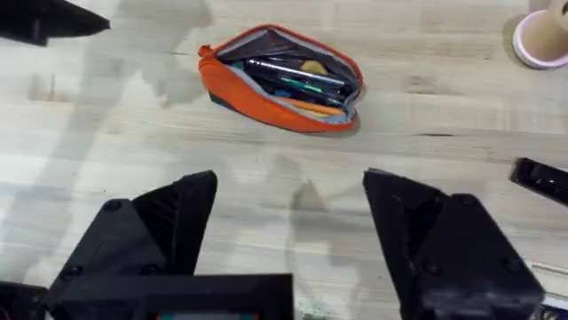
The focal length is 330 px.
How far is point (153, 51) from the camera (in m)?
0.520
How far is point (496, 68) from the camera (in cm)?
45.2
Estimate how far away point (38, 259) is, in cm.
50.1
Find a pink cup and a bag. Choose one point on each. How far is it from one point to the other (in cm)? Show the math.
Pink cup: at (543, 36), depth: about 40.2 cm
Bag: at (279, 81), depth: about 45.2 cm
Gap across the image: about 33.2 cm
Depth gap = 45.2 - 40.2 = 5.0 cm
Straight-line distance = sqrt(gap across the image^2 + depth gap^2) = sqrt(33.2^2 + 5.0^2) = 33.6 cm
